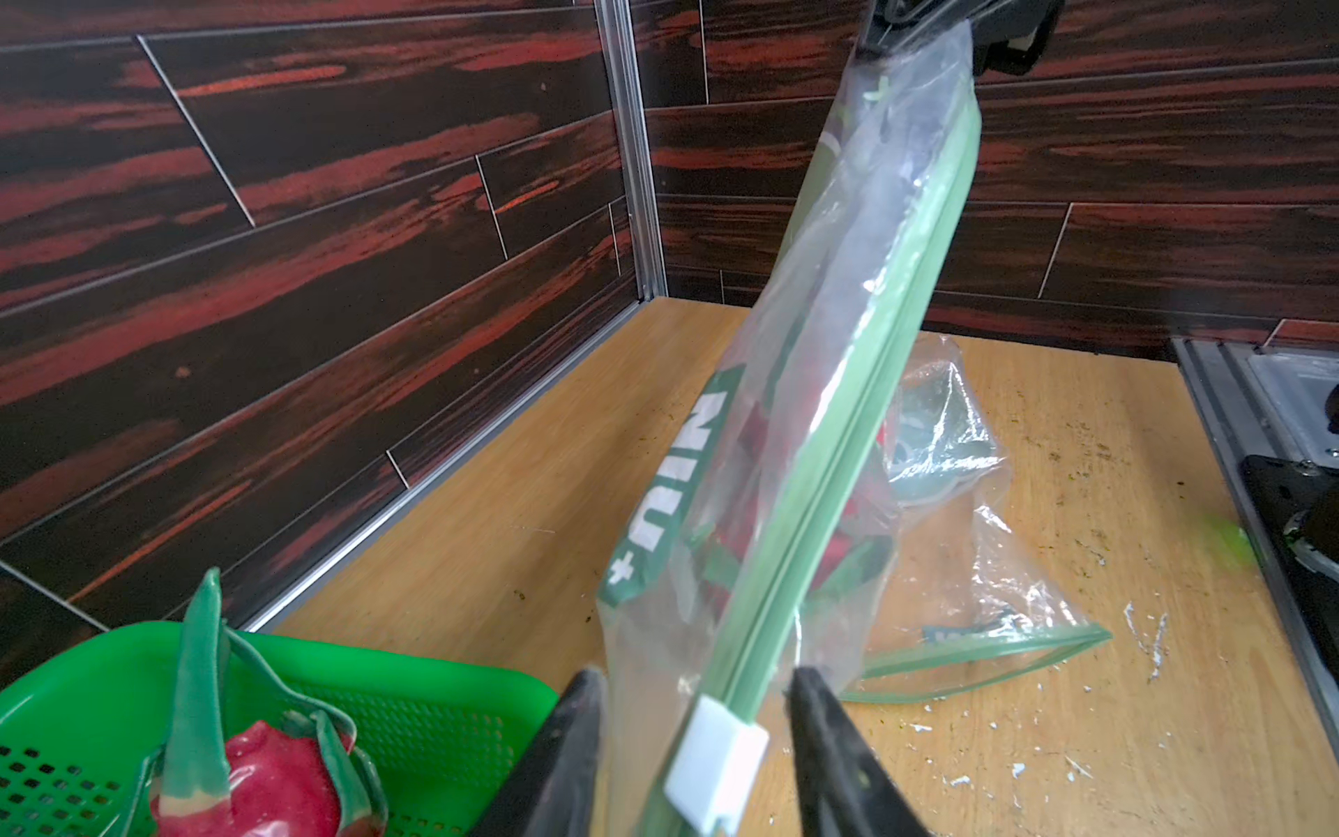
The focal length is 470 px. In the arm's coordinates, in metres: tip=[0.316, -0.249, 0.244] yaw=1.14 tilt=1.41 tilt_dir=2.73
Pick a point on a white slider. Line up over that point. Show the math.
White slider: at (717, 768)
Where the gripper would land: (686, 689)
Gap right in the image ~ 0.006 m
Gap up in the image ~ -0.015 m
Image right, in the arm's axes = (cos(yaw), sin(yaw)) = (cos(1.14), sin(1.14)) = (0.418, 0.909)
Image up, in the arm's axes = (-sin(yaw), cos(yaw)) = (-0.909, 0.418)
Move = gap right * image right + gap up * image up = 0.006 * (0.418, 0.909) + (-0.015) * (-0.909, 0.418) = (0.016, -0.001) m
Goal = tip + move = (0.316, -0.249) + (0.016, -0.001) = (0.332, -0.250) m
Distance to move = sqrt(0.016**2 + (-0.001)**2) = 0.016 m
Lined up already (within 0.02 m)? 0.016 < 0.02, so yes
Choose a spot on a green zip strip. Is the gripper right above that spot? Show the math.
Green zip strip: at (855, 405)
Where the gripper would land: (686, 689)
Gap right in the image ~ 0.043 m
Gap up in the image ~ 0.038 m
Image right, in the arm's axes = (cos(yaw), sin(yaw)) = (cos(1.14), sin(1.14)) = (0.418, 0.909)
Image up, in the arm's axes = (-sin(yaw), cos(yaw)) = (-0.909, 0.418)
Move = gap right * image right + gap up * image up = 0.043 * (0.418, 0.909) + 0.038 * (-0.909, 0.418) = (-0.017, 0.055) m
Goal = tip + move = (0.316, -0.249) + (-0.017, 0.055) = (0.299, -0.194) m
Distance to move = sqrt((-0.017)**2 + 0.055**2) = 0.058 m
Lined up (within 0.02 m)? 0.058 >= 0.02, so no
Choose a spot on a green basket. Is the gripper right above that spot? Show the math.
Green basket: at (434, 667)
Where the gripper would land: (686, 689)
Gap right in the image ~ -0.156 m
Gap up in the image ~ 0.087 m
Image right, in the arm's axes = (cos(yaw), sin(yaw)) = (cos(1.14), sin(1.14)) = (0.418, 0.909)
Image up, in the arm's axes = (-sin(yaw), cos(yaw)) = (-0.909, 0.418)
Move = gap right * image right + gap up * image up = -0.156 * (0.418, 0.909) + 0.087 * (-0.909, 0.418) = (-0.144, -0.105) m
Goal = tip + move = (0.316, -0.249) + (-0.144, -0.105) = (0.172, -0.354) m
Distance to move = sqrt((-0.144)**2 + (-0.105)**2) = 0.178 m
Lined up (within 0.02 m)? 0.178 >= 0.02, so no
